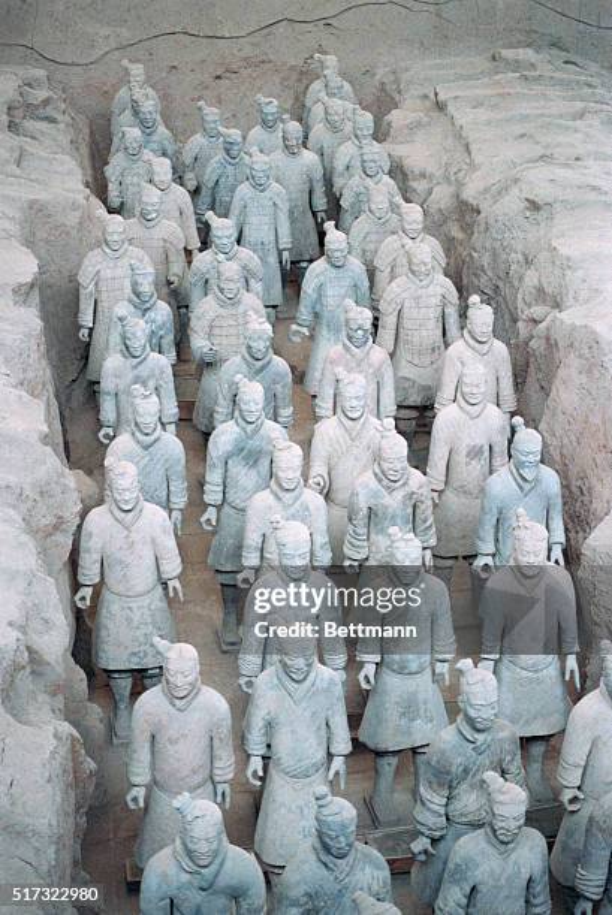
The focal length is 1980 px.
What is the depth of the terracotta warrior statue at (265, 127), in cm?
1277.3
